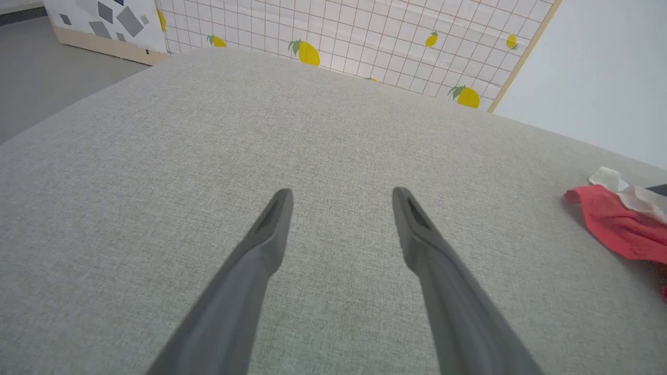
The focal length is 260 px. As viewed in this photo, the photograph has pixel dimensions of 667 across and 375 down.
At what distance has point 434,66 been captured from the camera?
2.743ft

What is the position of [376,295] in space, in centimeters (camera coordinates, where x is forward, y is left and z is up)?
(15.9, -2.7, -7.4)

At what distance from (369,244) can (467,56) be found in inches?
33.66

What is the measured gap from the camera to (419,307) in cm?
15.9

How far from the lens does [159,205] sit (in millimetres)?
176

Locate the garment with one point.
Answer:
[618, 223]

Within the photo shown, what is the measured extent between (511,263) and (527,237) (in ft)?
0.12

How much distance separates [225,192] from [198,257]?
0.170ft

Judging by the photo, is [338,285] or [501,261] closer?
[338,285]

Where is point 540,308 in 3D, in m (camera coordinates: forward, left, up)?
(0.170, -0.144, -0.091)

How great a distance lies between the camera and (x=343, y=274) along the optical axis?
0.17m

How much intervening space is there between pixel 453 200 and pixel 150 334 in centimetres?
23.3

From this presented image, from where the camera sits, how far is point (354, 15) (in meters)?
0.78

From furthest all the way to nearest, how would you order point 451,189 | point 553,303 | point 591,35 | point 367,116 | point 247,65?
point 591,35
point 247,65
point 367,116
point 451,189
point 553,303

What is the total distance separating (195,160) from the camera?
21.0cm

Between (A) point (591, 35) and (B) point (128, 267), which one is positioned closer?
(B) point (128, 267)

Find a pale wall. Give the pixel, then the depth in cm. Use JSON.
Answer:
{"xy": [604, 67], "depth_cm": 86.4}

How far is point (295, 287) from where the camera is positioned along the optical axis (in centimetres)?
15.5

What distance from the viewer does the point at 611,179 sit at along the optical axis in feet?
0.98
